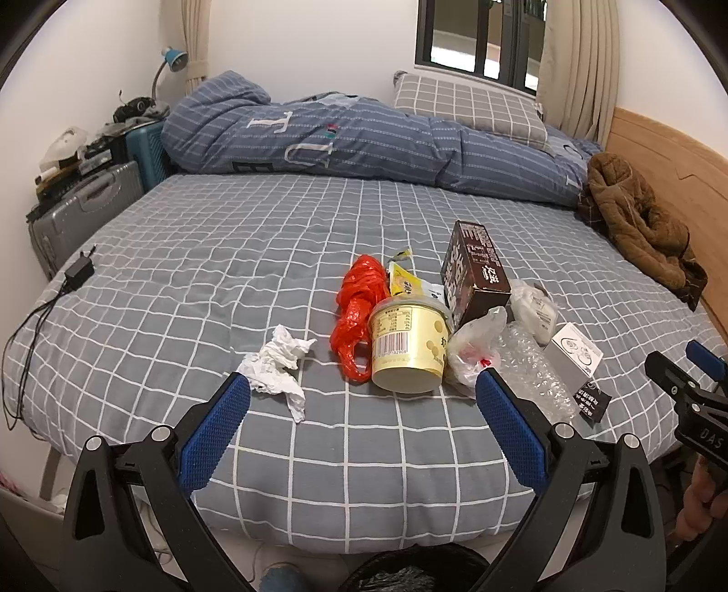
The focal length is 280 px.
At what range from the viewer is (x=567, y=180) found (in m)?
0.767

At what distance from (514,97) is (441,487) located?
135.3 cm

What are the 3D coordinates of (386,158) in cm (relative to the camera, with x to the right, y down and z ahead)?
(7.3, -41.3, 75.0)

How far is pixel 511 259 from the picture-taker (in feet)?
1.613

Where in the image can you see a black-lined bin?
(417, 572)

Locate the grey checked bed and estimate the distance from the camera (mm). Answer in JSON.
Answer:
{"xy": [228, 255], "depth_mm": 430}

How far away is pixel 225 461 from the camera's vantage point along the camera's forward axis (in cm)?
19.2

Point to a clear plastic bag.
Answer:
(473, 351)

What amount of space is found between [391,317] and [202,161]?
0.959 metres

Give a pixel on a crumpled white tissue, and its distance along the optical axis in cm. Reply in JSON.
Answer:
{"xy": [275, 364], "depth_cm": 25.2}

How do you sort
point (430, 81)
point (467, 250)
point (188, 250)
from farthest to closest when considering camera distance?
point (430, 81) → point (188, 250) → point (467, 250)

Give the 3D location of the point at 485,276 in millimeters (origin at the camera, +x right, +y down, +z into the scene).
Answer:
(132, -24, 277)

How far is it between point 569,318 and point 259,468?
0.474m

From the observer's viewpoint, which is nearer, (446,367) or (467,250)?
(446,367)

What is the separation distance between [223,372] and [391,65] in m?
1.321

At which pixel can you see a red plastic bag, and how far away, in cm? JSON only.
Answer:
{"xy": [360, 310], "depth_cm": 28.2}

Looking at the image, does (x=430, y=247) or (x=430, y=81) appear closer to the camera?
(x=430, y=247)

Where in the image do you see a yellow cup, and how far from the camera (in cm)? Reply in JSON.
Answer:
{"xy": [405, 349], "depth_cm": 23.3}

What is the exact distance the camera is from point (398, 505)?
18.4 cm

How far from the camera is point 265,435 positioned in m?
0.214

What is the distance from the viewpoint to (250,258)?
0.426 meters

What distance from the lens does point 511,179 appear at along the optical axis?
2.503 ft

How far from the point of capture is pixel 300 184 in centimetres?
76.3
